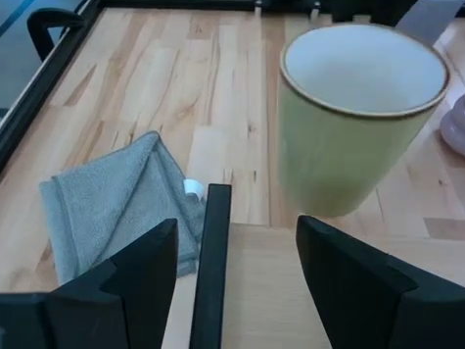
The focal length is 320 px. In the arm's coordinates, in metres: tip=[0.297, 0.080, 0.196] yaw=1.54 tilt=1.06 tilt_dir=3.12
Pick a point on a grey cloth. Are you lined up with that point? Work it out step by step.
Grey cloth: pixel (109, 198)
Spot straight below the gripper: (231, 292)
Offset right in the picture: about -0.120 m
Offset up in the picture: about 0.145 m
Picture right, in the arm's axes = (cos(yaw), sin(yaw)) = (cos(1.54), sin(1.54)) = (0.031, 1.000)
Picture up, in the arm's axes = (-sin(yaw), cos(yaw)) = (-1.000, 0.031)
Move = offset right * picture right + offset up * picture up = -0.120 * (0.031, 1.000) + 0.145 * (-1.000, 0.031) = (-0.149, -0.116) m
Goal = tip + move = (0.297, 0.080) + (-0.149, -0.116) = (0.148, -0.036) m
Length of the move = sqrt((-0.149)^2 + (-0.116)^2) = 0.189 m
Lined up (within 0.02 m)? 0.189 >= 0.02, so no
